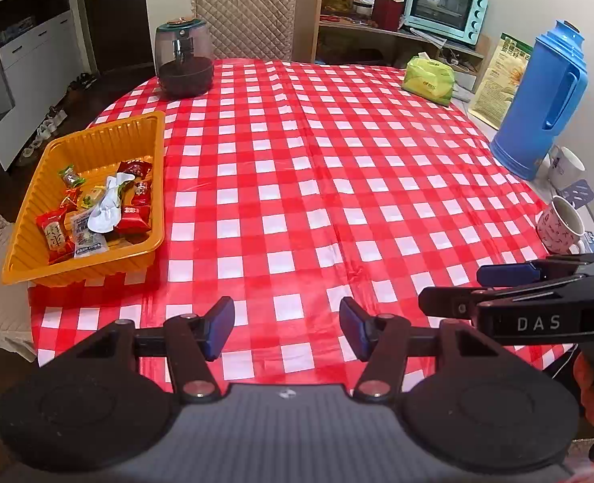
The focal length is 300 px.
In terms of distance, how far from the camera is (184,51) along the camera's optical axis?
468 millimetres

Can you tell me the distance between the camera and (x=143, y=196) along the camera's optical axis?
36.1cm

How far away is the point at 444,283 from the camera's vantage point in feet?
1.11

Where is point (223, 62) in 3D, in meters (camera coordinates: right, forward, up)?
(-0.200, 0.700, 0.493)

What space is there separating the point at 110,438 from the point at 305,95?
2.159 ft

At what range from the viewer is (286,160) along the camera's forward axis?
1.457 feet

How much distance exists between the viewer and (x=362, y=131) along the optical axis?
0.52 metres

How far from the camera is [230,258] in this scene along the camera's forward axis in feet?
1.10

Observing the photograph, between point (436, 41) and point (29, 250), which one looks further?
point (436, 41)

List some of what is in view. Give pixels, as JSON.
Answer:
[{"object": "orange tray", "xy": [26, 257]}]

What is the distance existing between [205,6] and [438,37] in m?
1.06

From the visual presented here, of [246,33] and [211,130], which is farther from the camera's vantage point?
[246,33]

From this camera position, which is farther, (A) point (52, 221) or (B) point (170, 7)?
(B) point (170, 7)

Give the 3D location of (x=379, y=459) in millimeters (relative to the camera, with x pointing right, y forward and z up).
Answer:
(15, 41, -39)

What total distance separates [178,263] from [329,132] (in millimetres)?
345

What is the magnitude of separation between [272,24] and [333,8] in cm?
30.3

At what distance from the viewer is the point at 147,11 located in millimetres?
1008

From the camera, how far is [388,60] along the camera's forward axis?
1.38 meters
